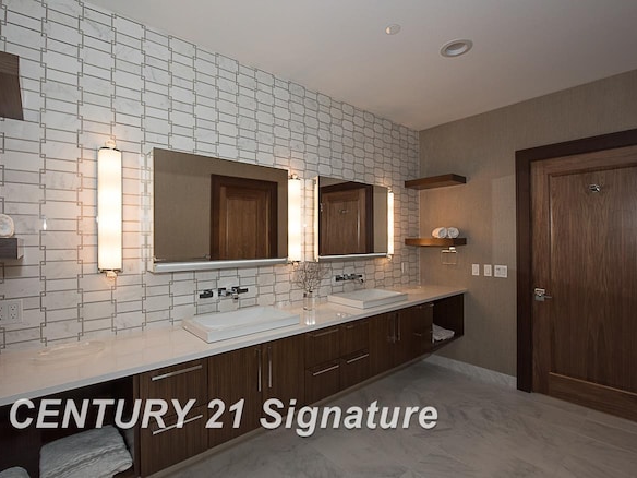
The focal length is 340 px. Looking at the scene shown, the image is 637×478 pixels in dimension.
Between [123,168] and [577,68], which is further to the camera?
[577,68]

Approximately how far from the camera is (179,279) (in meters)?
2.19

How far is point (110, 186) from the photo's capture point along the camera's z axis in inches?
73.3

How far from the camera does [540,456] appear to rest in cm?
228

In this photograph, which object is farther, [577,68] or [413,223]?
[413,223]

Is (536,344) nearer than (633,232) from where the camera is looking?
No

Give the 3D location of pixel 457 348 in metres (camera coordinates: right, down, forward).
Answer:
(1.52, 1.20, 3.75)

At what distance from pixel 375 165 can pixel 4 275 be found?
10.0 feet

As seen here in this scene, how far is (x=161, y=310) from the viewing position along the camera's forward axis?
2107mm

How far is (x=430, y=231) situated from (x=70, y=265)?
3429 mm

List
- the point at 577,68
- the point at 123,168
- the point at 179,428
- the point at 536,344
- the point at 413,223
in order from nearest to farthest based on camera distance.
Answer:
the point at 179,428 → the point at 123,168 → the point at 577,68 → the point at 536,344 → the point at 413,223

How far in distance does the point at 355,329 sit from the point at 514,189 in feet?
7.04

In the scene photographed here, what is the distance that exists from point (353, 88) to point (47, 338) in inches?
110

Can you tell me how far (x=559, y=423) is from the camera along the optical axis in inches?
106

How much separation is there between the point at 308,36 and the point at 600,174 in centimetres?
260

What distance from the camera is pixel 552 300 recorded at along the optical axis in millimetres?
3113

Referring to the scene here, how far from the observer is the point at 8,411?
1600 mm

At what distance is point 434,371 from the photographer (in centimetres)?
374

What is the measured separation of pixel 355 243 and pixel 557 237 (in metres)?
1.78

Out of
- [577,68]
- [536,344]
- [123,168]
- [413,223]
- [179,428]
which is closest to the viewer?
[179,428]

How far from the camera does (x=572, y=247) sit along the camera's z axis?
299 cm

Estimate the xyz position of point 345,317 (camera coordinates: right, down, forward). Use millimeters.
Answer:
(191, 566, 2457)

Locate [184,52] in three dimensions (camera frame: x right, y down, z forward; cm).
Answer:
(-89, -124, 222)
